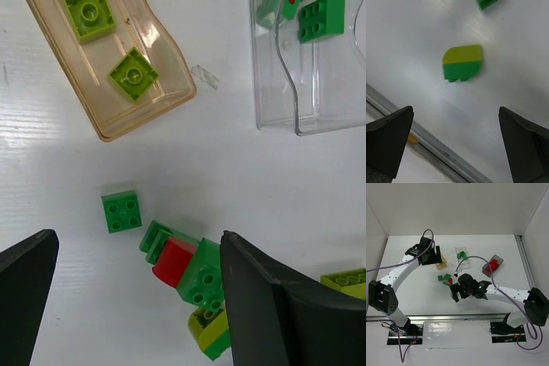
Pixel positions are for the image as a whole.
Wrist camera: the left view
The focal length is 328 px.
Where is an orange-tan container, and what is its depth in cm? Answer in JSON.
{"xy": [130, 112], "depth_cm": 29.6}
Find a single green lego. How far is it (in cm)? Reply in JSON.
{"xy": [122, 212], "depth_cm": 29.4}
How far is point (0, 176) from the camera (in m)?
0.284
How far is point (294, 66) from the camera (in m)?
0.321
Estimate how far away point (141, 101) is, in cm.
29.6
